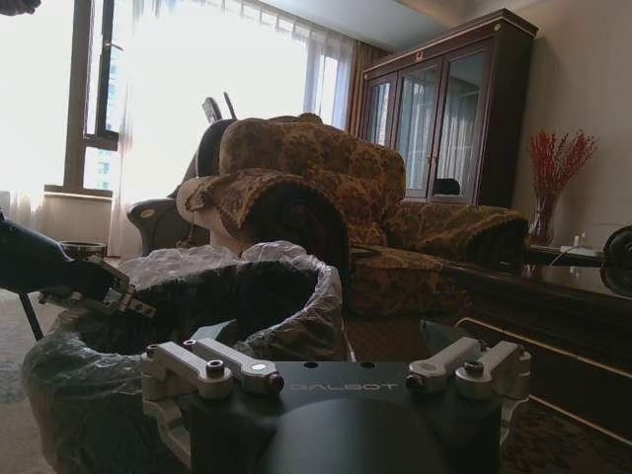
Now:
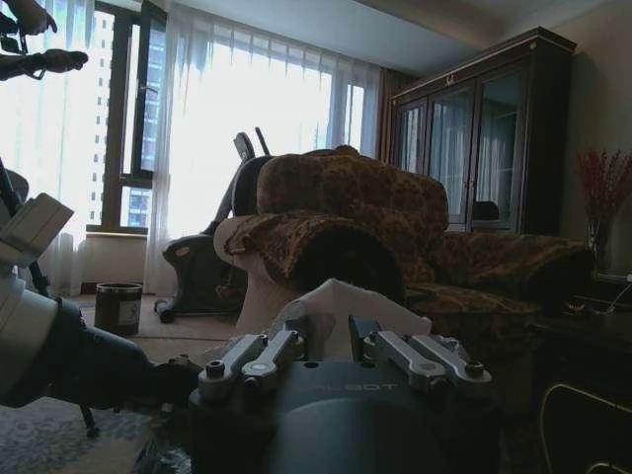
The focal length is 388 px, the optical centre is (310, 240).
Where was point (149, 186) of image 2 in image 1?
[114, 147]
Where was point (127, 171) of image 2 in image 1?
[91, 131]
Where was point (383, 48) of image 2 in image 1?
[357, 20]
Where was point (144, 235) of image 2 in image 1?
[109, 198]
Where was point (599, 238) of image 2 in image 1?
[545, 214]
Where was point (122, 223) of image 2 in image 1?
[85, 185]
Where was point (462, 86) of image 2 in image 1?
[430, 63]
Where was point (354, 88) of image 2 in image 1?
[327, 59]
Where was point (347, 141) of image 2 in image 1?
[317, 112]
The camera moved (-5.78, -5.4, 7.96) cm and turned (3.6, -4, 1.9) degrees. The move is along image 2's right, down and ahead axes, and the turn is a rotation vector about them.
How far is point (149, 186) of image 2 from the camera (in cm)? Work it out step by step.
Match in image 1: (114, 147)
Lens distortion: small
Corrected for the turn = (114, 147) rotated by (-3.6, 4, -1.9) degrees = (147, 181)
Disparity in y = 181 - 186 = -5 px, too small to triangulate
Depth by eye ≈ 321.0 cm
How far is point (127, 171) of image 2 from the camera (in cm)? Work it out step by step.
Match in image 1: (91, 131)
Lens distortion: small
Corrected for the turn = (91, 131) rotated by (-3.6, 4, -1.9) degrees = (125, 167)
Disparity in y = 167 - 171 = -4 px, too small to triangulate
Depth by eye ≈ 311.7 cm
